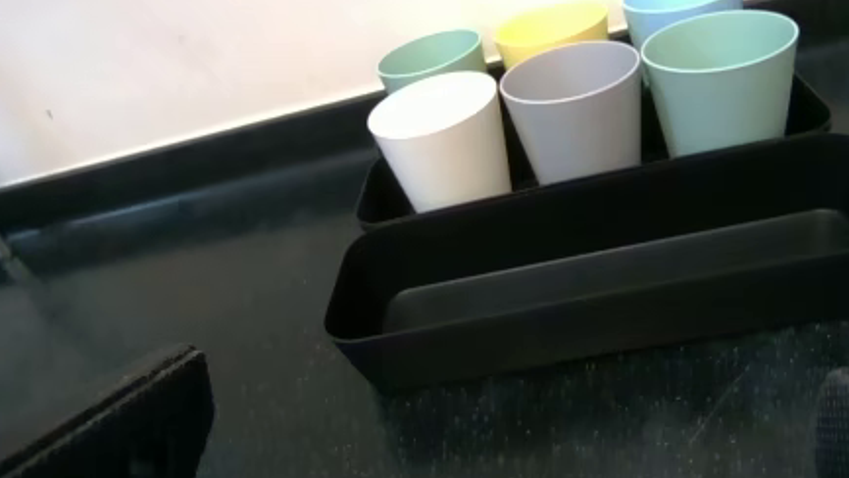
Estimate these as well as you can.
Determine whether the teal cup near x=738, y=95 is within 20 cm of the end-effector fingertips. nope
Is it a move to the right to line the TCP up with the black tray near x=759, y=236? yep
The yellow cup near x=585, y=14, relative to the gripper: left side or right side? right
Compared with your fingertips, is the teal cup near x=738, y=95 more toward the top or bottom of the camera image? top
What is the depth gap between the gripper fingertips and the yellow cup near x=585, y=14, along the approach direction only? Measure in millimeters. 384 mm
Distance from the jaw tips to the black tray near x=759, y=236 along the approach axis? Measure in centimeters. 21.6 cm
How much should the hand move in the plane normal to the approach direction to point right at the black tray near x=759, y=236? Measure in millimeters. right 128 mm, down 84 mm
